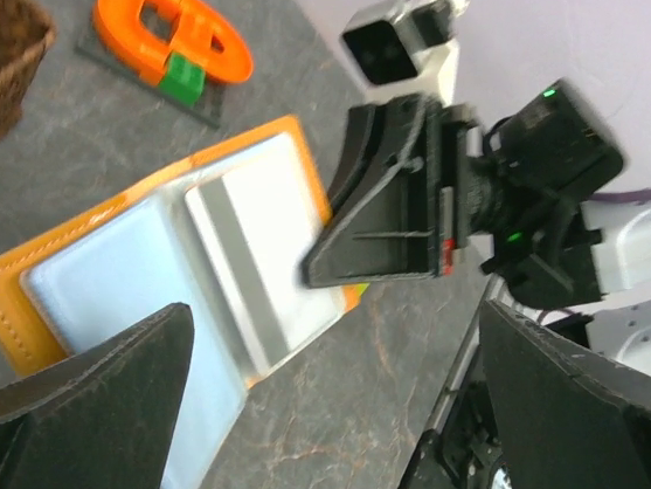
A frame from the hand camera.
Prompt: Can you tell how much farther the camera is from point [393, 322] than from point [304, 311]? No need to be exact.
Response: 0.27 metres.

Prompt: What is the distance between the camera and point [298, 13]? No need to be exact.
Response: 0.71 metres.

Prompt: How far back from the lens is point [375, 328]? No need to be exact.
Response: 0.48 metres.

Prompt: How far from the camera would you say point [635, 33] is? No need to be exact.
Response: 0.59 metres.

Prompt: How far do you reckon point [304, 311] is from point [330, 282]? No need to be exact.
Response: 0.02 metres.

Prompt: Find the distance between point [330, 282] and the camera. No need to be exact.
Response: 0.24 metres.

